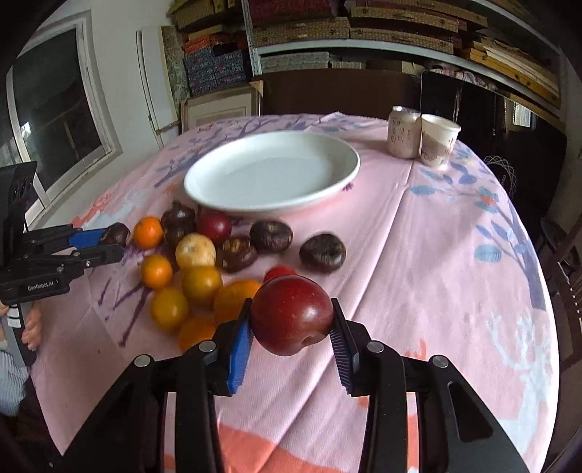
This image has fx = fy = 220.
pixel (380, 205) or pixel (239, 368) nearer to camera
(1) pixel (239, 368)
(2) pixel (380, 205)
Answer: (1) pixel (239, 368)
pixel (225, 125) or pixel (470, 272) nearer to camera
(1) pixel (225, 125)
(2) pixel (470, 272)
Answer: (2) pixel (470, 272)
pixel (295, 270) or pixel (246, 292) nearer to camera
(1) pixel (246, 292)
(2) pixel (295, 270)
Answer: (1) pixel (246, 292)
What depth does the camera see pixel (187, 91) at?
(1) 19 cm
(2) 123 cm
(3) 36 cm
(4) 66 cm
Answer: (2) 123 cm
